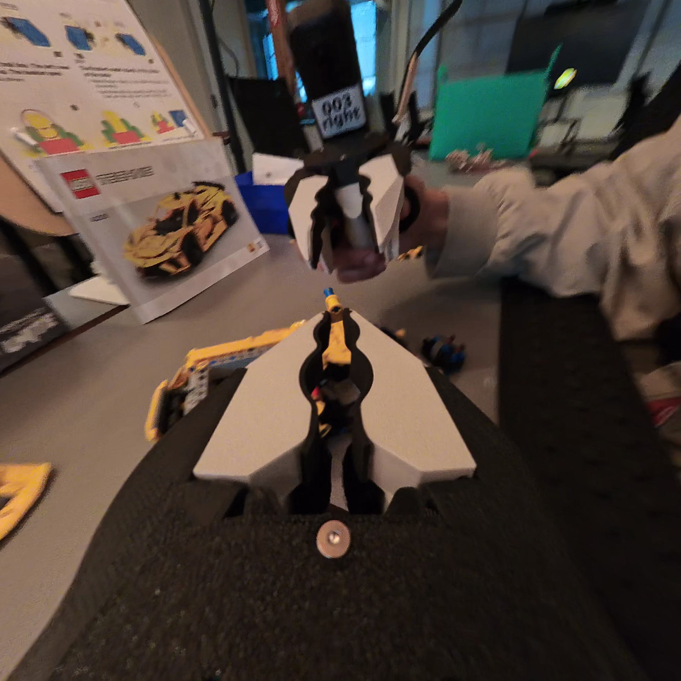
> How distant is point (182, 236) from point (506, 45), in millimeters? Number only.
7007
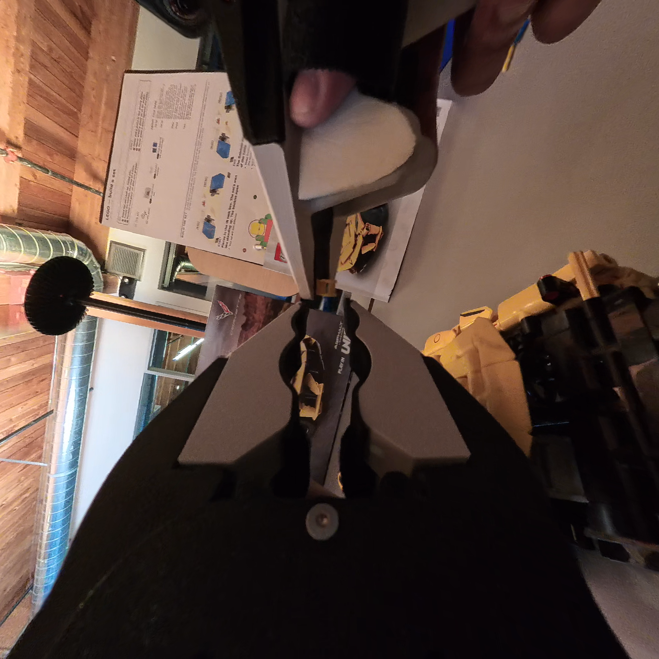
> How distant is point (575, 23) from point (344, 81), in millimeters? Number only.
78
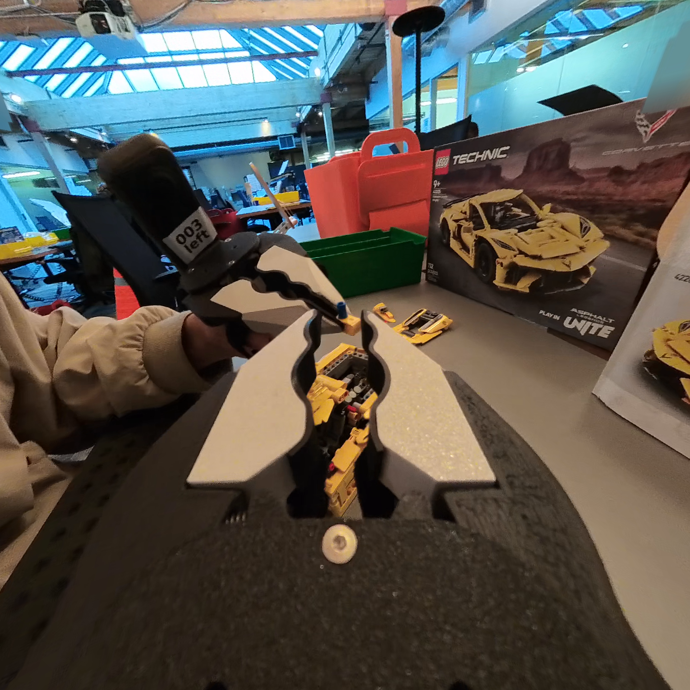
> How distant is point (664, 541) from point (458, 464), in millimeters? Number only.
243
